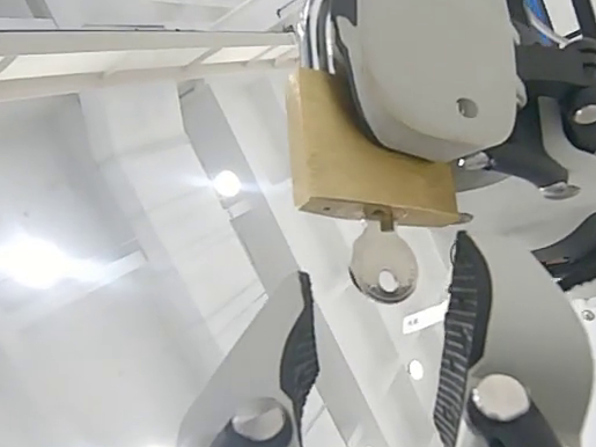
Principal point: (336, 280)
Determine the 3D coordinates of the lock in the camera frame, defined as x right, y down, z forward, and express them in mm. (2, -27, 126)
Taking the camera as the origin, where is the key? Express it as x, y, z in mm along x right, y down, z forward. (8, -2, 131)
